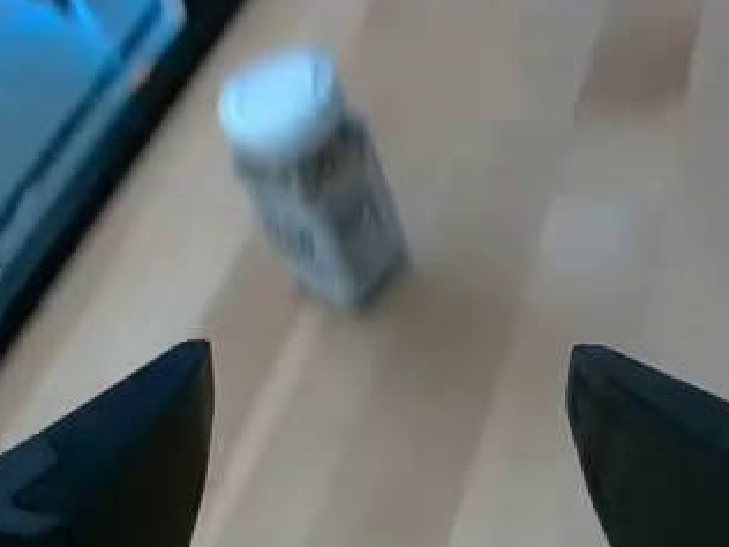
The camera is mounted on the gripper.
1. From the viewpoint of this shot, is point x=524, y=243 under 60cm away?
yep
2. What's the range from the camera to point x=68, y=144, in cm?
202.4cm
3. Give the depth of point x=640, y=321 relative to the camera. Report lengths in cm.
29.7cm
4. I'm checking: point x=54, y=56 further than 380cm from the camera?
nope
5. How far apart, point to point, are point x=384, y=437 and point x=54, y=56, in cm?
243.2cm
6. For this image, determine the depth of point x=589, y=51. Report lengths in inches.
15.6in
